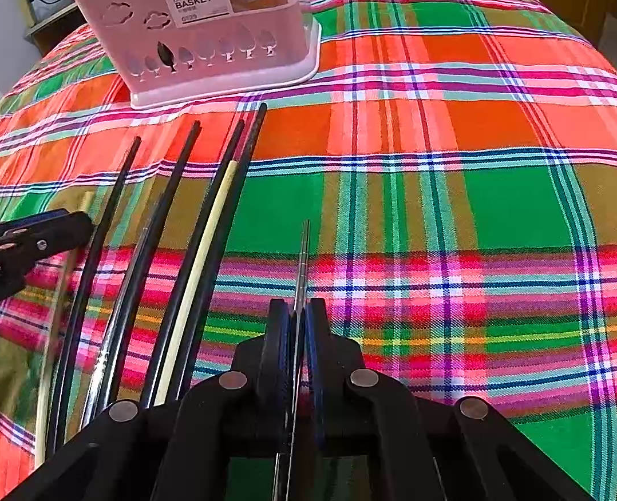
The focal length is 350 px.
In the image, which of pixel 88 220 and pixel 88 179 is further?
pixel 88 179

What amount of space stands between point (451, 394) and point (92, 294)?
163 millimetres

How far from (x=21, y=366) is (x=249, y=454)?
0.154m

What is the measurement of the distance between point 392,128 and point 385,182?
0.117 ft

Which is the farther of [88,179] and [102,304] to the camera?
[88,179]

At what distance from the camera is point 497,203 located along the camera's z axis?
0.134 metres

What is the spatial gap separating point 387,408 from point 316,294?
6.6cm

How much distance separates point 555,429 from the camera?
0.088 m

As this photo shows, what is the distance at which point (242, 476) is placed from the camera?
10.2 cm

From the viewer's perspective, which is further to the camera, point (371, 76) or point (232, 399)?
point (371, 76)

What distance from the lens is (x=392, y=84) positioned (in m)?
0.187

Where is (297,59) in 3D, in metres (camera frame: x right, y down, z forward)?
(-0.006, -0.121, 0.200)

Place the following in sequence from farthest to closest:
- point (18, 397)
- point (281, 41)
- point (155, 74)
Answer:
1. point (155, 74)
2. point (281, 41)
3. point (18, 397)

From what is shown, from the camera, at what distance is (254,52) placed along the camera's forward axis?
7.63 inches

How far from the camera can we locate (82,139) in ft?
0.723

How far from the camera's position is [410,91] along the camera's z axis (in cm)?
18.0

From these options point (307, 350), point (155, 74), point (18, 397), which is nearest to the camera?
point (307, 350)

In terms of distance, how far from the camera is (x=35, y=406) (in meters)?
0.122

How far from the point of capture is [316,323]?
10.6cm

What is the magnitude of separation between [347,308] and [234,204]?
0.073m

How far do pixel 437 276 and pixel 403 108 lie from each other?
98 millimetres

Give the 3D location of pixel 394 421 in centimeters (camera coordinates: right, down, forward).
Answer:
(1.8, 3.7, 6.7)

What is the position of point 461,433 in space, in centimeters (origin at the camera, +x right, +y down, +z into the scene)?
(3.3, 4.0, 6.3)
